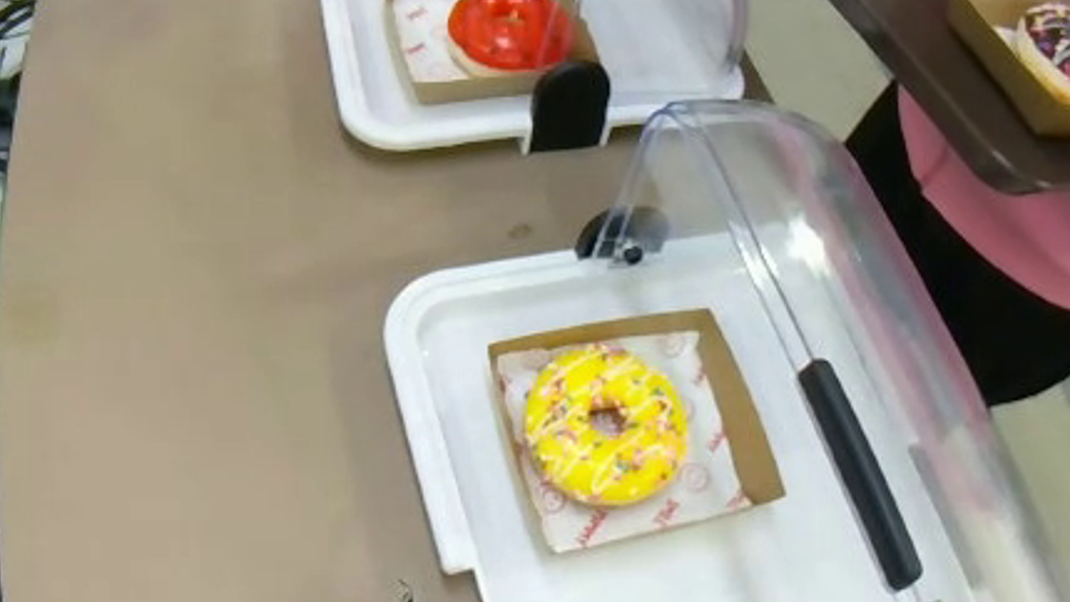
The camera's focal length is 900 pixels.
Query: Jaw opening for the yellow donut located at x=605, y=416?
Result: 9.0 centimeters
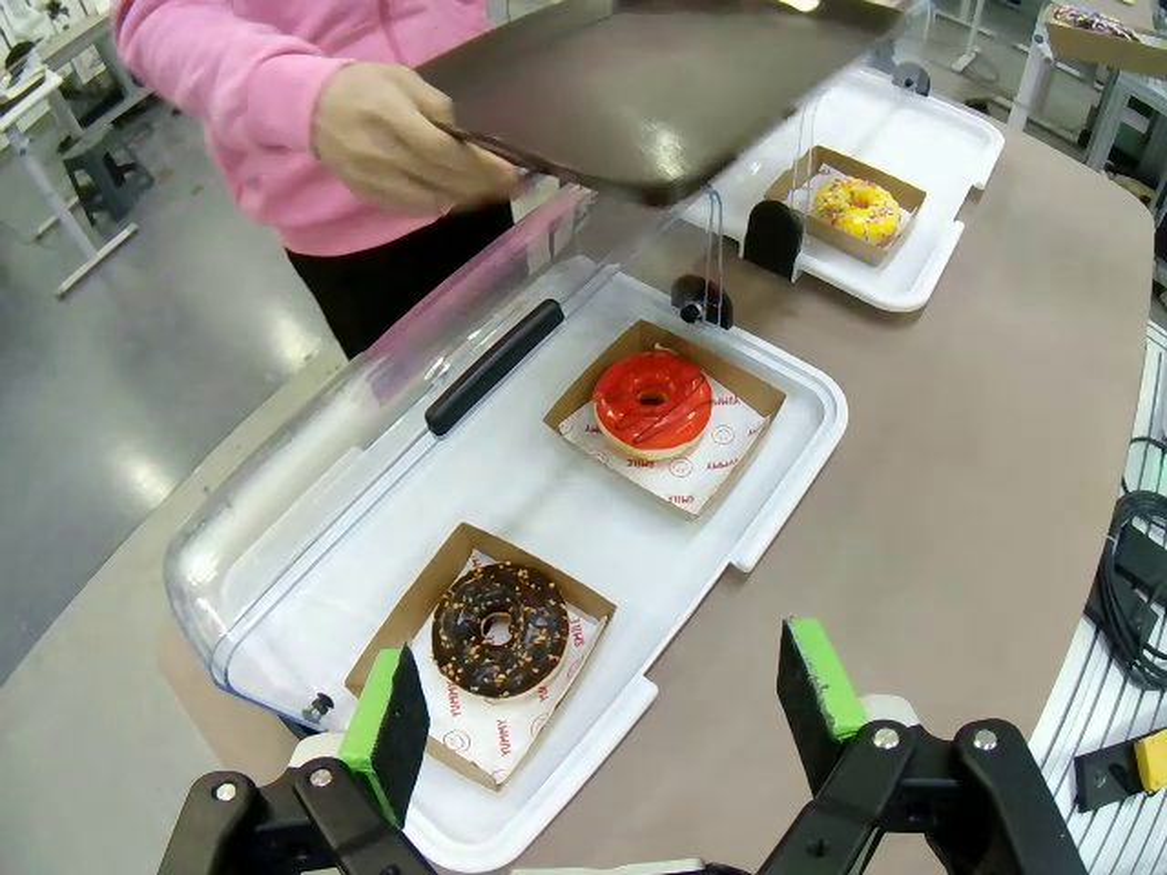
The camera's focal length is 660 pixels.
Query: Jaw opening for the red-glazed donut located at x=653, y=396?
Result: 8.9 centimeters
